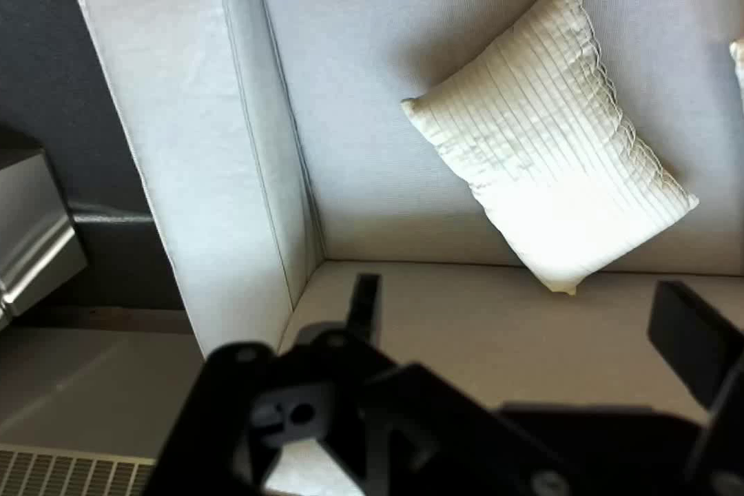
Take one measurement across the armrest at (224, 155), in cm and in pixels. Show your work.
Real span ≈ 27.4 cm
Edges: (143, 184), (293, 132)
Span in pixels = sqrt((293 - 143)^2 + (184 - 132)^2) = 159 px
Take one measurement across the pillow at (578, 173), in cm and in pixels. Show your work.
Real span ≈ 37.2 cm
Edges: (486, 49), (633, 247)
Span in pixels = sqrt((633 - 486)^2 + (247 - 49)^2) = 247 px
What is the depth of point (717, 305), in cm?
83.8
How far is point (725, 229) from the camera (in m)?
0.848
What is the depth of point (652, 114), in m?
0.774
